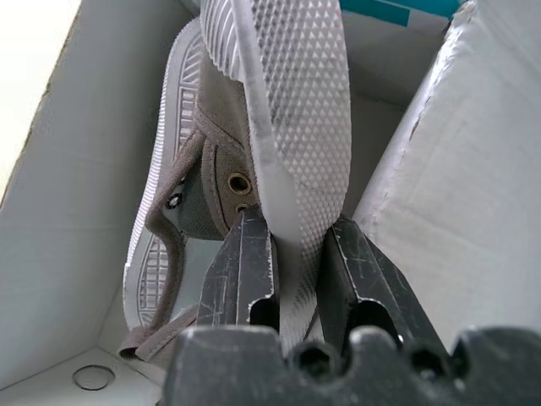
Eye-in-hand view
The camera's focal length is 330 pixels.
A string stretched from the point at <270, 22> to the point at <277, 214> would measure 3.8 cm.
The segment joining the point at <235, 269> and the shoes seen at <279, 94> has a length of 3.5 cm.
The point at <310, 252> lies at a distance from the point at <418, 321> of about 2.6 cm.
